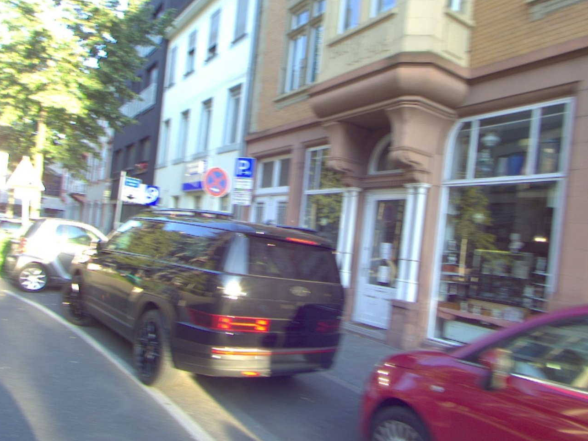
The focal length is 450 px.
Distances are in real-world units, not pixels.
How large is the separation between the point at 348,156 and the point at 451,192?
6.71 feet

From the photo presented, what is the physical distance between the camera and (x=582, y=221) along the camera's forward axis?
240 inches

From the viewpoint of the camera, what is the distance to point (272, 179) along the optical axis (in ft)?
45.5

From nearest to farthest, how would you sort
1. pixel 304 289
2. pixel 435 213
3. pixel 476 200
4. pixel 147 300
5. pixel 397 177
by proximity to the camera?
pixel 304 289 → pixel 147 300 → pixel 435 213 → pixel 397 177 → pixel 476 200

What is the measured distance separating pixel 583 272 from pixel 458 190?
8.69ft

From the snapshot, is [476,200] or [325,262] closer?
[325,262]

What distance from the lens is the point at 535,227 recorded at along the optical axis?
15.0m

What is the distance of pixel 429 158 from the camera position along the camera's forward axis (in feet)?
25.9

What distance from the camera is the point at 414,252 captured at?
7798 millimetres

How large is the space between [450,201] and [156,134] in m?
15.8

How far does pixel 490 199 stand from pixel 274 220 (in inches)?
244

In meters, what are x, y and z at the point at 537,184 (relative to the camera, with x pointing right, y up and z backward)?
(3.53, 0.50, -6.85)

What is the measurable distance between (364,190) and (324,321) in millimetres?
5239

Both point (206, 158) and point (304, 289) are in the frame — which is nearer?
point (304, 289)

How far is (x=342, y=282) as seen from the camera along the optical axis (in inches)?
183

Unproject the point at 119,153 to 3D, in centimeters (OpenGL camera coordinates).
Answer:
(-1041, 384, -2656)

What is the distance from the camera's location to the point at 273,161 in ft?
42.3

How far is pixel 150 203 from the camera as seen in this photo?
18.6 metres

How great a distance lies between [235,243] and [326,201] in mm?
8382

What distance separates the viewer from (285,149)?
1202 centimetres

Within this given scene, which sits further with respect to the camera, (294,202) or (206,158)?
(206,158)

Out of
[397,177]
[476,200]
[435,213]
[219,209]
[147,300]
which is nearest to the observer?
[147,300]

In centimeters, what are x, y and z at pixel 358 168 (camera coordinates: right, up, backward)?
(129, 101, -924)
